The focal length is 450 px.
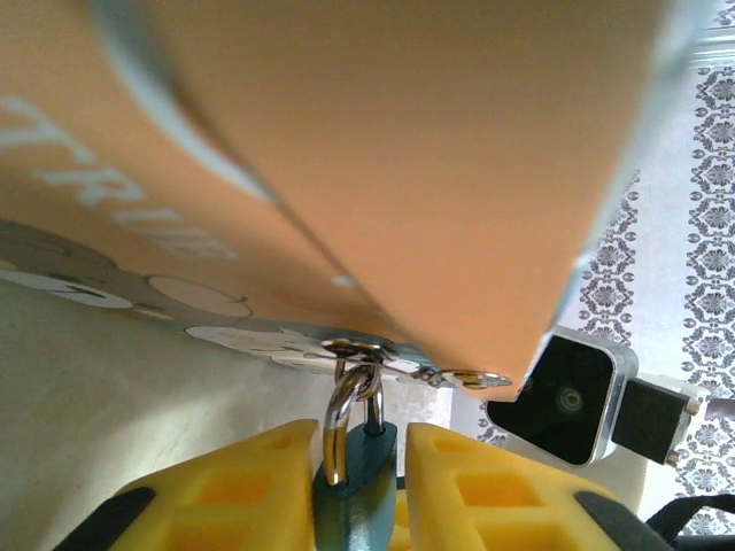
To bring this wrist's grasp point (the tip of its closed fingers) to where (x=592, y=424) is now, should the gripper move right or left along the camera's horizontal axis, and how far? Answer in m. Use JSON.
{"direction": "right", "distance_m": 0.076}

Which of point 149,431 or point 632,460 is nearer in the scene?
point 149,431

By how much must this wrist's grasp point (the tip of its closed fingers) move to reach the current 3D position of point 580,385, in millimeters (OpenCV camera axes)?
(74, 2, 58)

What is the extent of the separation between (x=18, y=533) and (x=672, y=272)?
75.0 centimetres

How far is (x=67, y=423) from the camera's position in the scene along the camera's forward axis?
0.079 metres

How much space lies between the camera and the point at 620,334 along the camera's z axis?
64.7 centimetres

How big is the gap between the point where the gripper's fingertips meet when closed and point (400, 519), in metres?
0.049

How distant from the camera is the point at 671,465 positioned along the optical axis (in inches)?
5.69

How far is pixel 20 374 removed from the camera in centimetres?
7.1

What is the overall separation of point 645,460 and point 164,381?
6.01 inches

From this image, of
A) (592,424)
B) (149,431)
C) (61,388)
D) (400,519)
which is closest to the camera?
(61,388)

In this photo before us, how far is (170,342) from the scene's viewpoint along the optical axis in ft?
0.337

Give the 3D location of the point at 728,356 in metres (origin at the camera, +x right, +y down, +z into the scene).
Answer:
(0.499, 0.104, 0.604)

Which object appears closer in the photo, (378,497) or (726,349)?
(378,497)

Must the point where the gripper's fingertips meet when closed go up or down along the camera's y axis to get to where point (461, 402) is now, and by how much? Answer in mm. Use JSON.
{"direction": "down", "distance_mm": 157}

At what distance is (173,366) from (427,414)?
0.380m

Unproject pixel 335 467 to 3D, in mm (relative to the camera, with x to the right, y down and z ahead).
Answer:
(-4, 34, 80)

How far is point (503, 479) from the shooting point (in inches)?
2.80

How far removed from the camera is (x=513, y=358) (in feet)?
0.254

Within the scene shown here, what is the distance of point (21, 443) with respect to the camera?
7.2 centimetres

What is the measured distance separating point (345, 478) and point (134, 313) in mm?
50

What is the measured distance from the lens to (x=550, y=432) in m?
0.158

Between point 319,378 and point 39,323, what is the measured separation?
122 mm

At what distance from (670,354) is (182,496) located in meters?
0.731

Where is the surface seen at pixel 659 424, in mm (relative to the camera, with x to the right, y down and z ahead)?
(96, 46, 143)

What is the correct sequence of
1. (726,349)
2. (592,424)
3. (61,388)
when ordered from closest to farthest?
(61,388), (592,424), (726,349)

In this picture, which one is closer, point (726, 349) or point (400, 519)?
point (400, 519)
